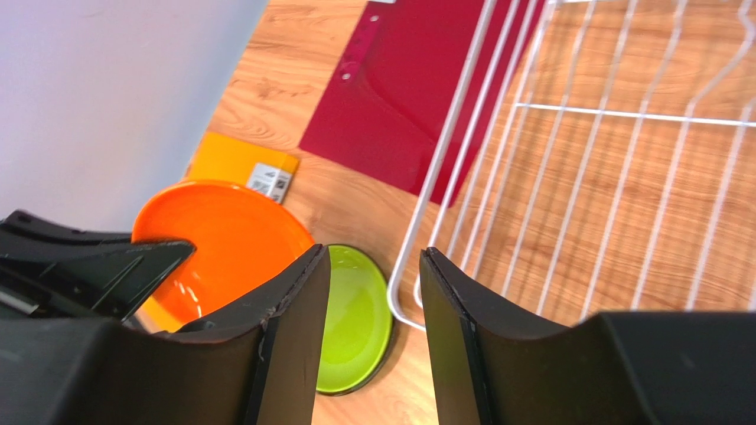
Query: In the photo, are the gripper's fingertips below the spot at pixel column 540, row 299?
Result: no
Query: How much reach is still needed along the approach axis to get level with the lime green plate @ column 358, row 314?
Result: about 92 millimetres
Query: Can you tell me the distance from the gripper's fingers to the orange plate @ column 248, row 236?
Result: about 162 millimetres
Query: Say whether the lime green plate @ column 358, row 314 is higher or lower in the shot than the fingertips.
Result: lower
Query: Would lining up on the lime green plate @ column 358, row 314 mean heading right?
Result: no
